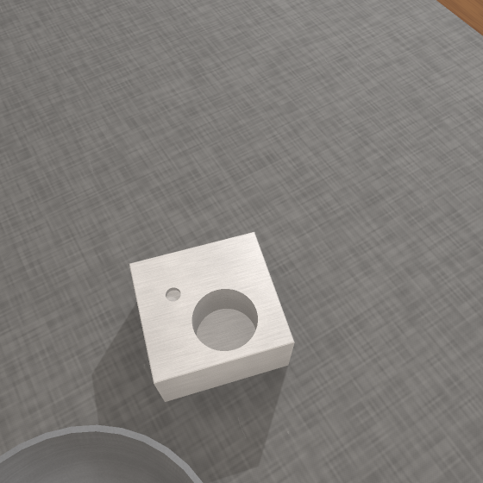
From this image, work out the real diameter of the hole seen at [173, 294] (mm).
9 millimetres.
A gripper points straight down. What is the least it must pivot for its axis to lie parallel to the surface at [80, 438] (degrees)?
20 degrees.
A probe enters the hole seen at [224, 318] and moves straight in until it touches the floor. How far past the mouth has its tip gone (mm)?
29 millimetres.
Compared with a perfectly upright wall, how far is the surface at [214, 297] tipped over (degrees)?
0 degrees.
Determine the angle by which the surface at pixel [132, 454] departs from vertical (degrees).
29 degrees.
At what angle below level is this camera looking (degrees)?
60 degrees.
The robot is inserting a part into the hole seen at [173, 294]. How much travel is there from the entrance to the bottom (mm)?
3 millimetres.
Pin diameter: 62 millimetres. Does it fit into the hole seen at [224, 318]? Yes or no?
No.
